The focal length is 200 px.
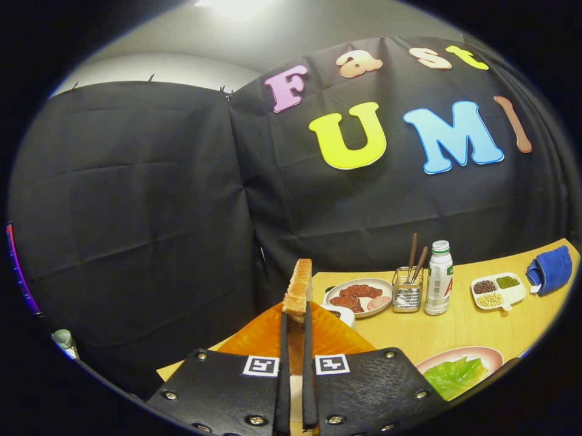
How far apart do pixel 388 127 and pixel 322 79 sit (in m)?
0.493

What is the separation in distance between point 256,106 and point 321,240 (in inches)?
38.59

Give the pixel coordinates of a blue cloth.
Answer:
[551, 269]

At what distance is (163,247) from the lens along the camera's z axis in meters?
0.683

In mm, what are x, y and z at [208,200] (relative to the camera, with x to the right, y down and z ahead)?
(-395, -97, 890)

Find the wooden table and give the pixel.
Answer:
(449, 330)

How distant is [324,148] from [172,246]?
2.683ft

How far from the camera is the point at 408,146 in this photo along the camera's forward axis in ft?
2.090

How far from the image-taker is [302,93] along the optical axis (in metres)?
0.866

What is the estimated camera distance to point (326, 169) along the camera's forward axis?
33.22 inches

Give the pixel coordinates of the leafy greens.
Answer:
(453, 375)

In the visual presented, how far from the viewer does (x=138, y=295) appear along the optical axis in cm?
54.6

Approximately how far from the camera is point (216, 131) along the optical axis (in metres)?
0.976

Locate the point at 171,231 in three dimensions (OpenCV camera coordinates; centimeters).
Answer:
(-50.1, 6.0, 72.4)

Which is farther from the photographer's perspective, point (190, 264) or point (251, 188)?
point (251, 188)

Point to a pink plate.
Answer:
[479,353]

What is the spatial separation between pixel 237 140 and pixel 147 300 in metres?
1.095

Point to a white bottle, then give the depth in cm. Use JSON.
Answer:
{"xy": [439, 278], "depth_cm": 31.6}

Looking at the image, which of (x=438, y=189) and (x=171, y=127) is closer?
(x=438, y=189)

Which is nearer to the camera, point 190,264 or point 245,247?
point 190,264

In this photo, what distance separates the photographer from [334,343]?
0.261 ft

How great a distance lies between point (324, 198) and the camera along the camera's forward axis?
2.839 feet

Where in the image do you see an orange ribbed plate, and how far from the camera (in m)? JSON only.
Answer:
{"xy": [262, 336], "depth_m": 0.089}
